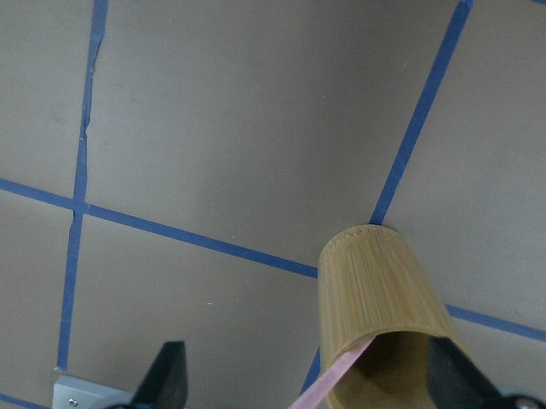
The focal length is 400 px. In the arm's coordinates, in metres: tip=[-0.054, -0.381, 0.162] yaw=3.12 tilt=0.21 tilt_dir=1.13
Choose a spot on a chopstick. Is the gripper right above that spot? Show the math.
Chopstick: at (328, 384)
Going straight down, the gripper lands at: (307, 216)
Offset right in the image ≈ 0.011 m
Offset up in the image ≈ -0.026 m
Image right, in the arm's axes = (cos(yaw), sin(yaw)) = (cos(3.12), sin(3.12)) = (-1.000, 0.022)
Image up, in the arm's axes = (-sin(yaw), cos(yaw)) = (-0.022, -1.000)
Move = offset right · image right + offset up · image up = 0.011 · (-1.000, 0.022) + (-0.026) · (-0.022, -1.000) = (-0.010, 0.026) m
Goal = tip + move = (-0.054, -0.381) + (-0.010, 0.026) = (-0.064, -0.355) m
Distance to move = √((-0.010)² + 0.026²) = 0.028 m
Lined up (within 0.02 m)? 0.028 ≥ 0.02, so no
